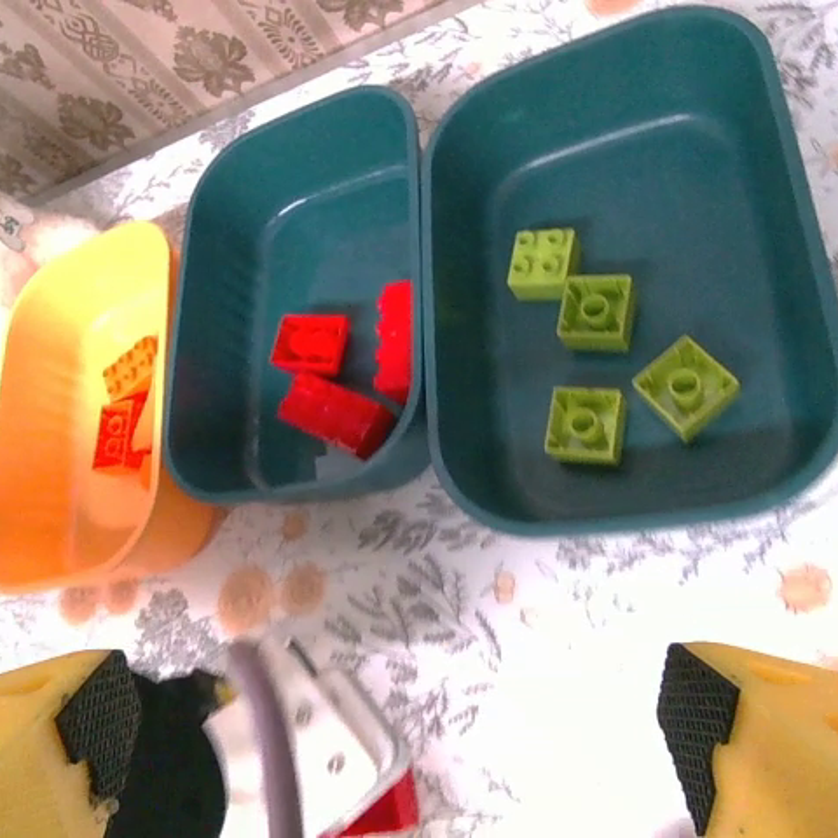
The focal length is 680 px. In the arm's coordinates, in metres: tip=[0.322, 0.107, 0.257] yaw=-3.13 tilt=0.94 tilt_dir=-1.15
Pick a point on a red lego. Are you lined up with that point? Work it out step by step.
Red lego: pixel (322, 409)
Where the gripper would land if lowered vertically: (663, 688)
Error right in the image ~ -0.158 m
Error up in the image ~ 0.153 m
Image right, in the arm's axes = (cos(yaw), sin(yaw)) = (cos(-3.13), sin(-3.13)) = (-1.000, -0.012)
Image up, in the arm's axes = (-sin(yaw), cos(yaw)) = (0.012, -1.000)
Move = error right * image right + error up * image up = -0.158 * (-1.000, -0.012) + 0.153 * (0.012, -1.000) = (0.160, -0.151) m
Goal = tip + move = (0.322, 0.107) + (0.160, -0.151) = (0.482, -0.044) m
Distance to move = sqrt(0.160**2 + (-0.151)**2) = 0.220 m
Lined up (within 0.02 m)? 0.220 >= 0.02, so no
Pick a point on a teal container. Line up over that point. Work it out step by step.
Teal container: pixel (302, 226)
Where the gripper would land if lowered vertically: (663, 688)
Error right in the image ~ -0.186 m
Error up in the image ~ 0.303 m
Image right, in the arm's axes = (cos(yaw), sin(yaw)) = (cos(-3.13), sin(-3.13)) = (-1.000, -0.012)
Image up, in the arm's axes = (-sin(yaw), cos(yaw)) = (0.012, -1.000)
Move = error right * image right + error up * image up = -0.186 * (-1.000, -0.012) + 0.303 * (0.012, -1.000) = (0.190, -0.301) m
Goal = tip + move = (0.322, 0.107) + (0.190, -0.301) = (0.512, -0.194) m
Distance to move = sqrt(0.190**2 + (-0.301)**2) = 0.356 m
Lined up to begin with (within 0.02 m)? 0.356 >= 0.02, so no
